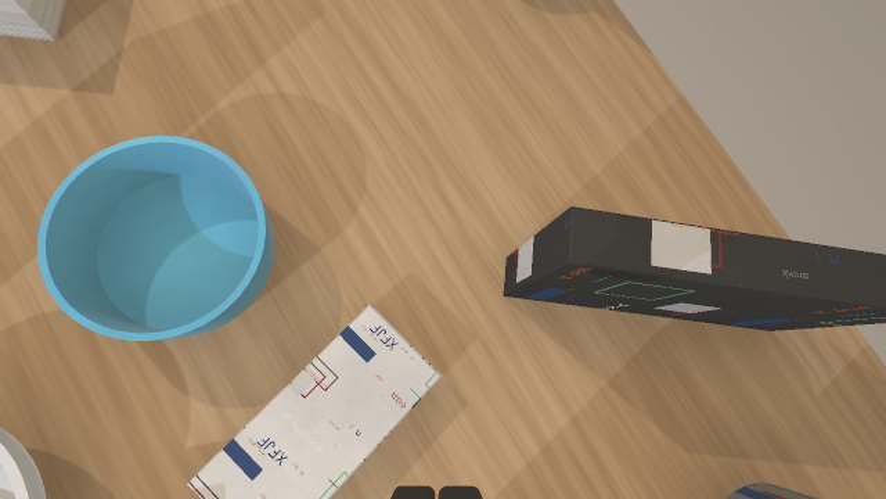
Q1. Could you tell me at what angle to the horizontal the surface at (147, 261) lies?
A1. Roughly 0°

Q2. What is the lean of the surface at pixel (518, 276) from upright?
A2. Roughly 0°

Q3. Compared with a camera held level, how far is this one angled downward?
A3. Roughly 75°

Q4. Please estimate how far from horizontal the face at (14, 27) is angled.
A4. Roughly 90°

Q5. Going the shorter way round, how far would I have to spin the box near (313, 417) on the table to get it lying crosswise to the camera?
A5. Roughly 46°

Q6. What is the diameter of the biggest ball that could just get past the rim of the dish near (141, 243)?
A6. Roughly 0.080 metres

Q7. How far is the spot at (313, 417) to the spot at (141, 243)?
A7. Roughly 0.115 metres

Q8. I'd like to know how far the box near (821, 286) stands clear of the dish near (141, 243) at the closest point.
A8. Roughly 0.111 metres

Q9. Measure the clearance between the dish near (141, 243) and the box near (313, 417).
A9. Roughly 0.039 metres

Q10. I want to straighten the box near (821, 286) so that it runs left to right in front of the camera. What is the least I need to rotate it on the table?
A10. Roughly 6°

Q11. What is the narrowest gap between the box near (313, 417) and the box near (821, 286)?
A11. Roughly 0.051 metres

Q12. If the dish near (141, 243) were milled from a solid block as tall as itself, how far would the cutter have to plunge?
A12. Roughly 0.030 metres

